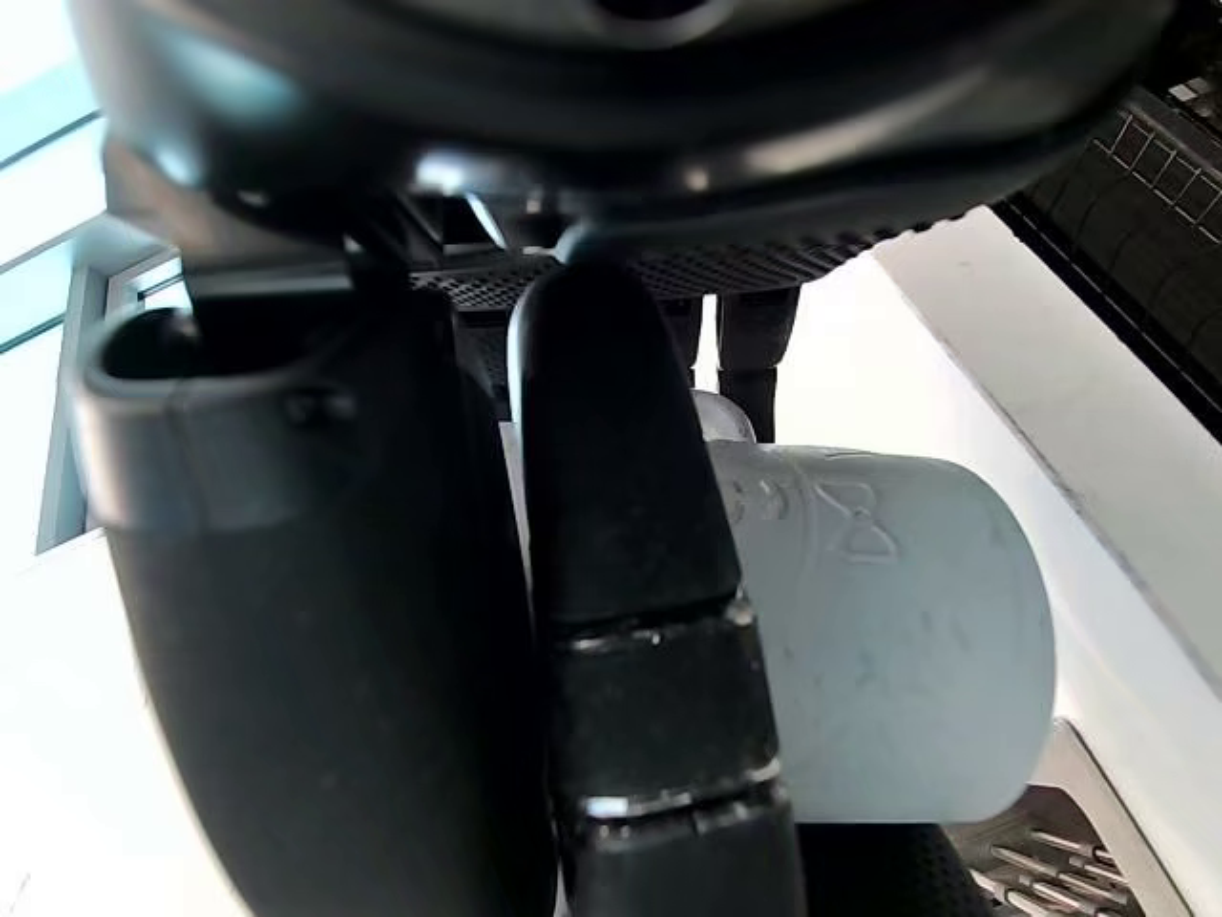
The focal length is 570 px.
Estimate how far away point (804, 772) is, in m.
0.072
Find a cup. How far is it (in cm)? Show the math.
Location: (888, 640)
Edges: (862, 452), (947, 824)
Size in pixels = sqrt((947 - 862)^2 + (824 - 452)^2) = 382 px
Real size ≈ 4.9 cm
Distance from the camera = focal length * real size / size in pixels = 570 * 4.9 / 382 = 7.3 cm
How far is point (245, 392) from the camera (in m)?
0.041
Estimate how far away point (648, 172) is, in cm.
4.9
